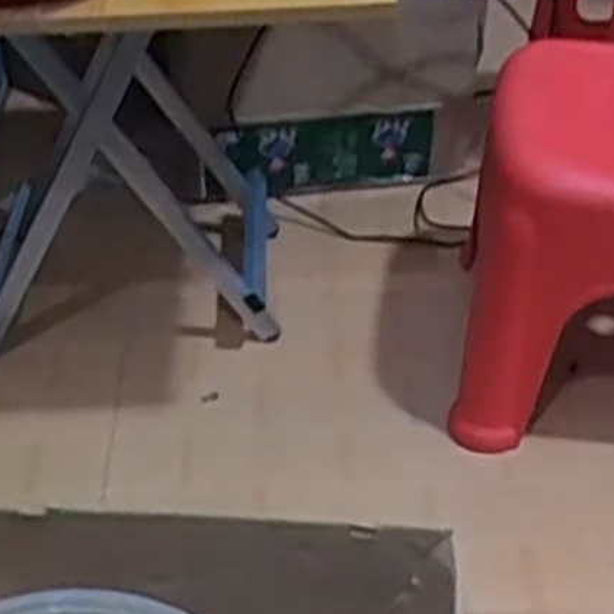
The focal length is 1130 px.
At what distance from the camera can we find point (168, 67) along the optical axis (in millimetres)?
1447

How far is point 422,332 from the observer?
1.302 metres

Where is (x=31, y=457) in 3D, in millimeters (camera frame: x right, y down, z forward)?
(-287, 157, 1167)

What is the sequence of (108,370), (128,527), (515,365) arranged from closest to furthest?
(128,527) < (515,365) < (108,370)

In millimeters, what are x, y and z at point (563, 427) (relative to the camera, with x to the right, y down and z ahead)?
(275, 129, 1227)

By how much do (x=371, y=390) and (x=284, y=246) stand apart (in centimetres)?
26.1

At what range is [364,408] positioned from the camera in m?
1.312

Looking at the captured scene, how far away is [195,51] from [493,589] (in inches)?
29.33

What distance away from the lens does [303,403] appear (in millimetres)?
1297

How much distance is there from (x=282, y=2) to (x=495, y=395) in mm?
484

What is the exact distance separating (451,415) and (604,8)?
36.78 inches

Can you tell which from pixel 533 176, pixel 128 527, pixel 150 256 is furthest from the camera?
pixel 150 256

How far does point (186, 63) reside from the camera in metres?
1.422

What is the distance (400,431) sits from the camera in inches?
49.49

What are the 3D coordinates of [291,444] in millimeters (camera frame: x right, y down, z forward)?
(-17, 150, 1237)

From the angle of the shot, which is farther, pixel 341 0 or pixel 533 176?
pixel 533 176

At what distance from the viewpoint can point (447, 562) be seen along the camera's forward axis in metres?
0.817

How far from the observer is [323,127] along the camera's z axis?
155.8 centimetres

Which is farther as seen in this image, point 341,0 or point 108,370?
point 108,370

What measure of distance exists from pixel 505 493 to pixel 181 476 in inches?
12.99

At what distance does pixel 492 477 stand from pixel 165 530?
430 mm

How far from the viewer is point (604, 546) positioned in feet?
3.609
